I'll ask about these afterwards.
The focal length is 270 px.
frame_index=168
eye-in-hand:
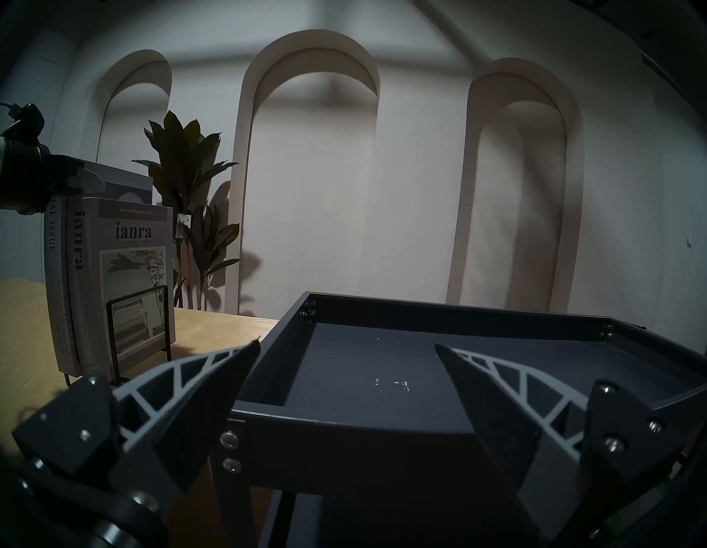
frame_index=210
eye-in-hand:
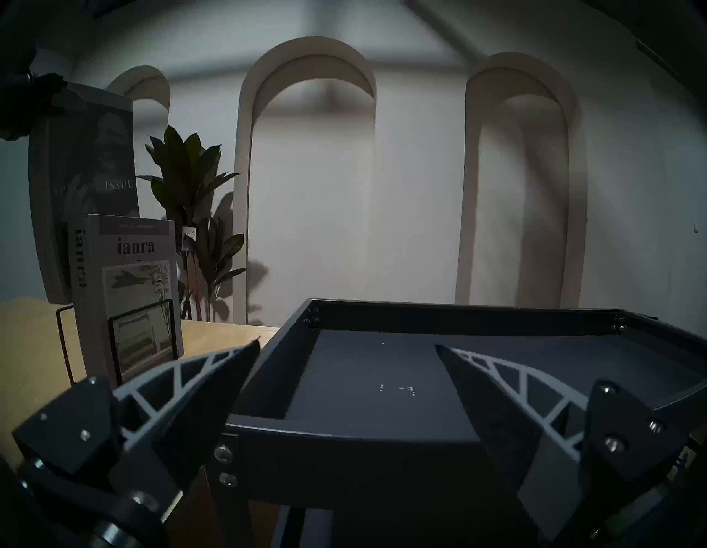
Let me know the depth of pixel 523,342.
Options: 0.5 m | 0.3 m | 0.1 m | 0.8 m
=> 0.5 m
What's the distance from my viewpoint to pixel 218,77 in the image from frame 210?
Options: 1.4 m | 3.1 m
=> 1.4 m
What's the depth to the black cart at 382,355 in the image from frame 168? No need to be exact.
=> 0.4 m
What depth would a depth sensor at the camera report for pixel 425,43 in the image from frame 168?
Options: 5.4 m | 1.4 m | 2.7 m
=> 1.4 m
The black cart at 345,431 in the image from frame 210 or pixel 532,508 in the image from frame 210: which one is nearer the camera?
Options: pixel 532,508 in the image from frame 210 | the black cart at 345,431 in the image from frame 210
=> pixel 532,508 in the image from frame 210
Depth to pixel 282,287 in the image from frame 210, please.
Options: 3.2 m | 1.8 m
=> 1.8 m
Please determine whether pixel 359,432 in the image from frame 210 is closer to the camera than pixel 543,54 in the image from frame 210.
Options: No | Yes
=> Yes
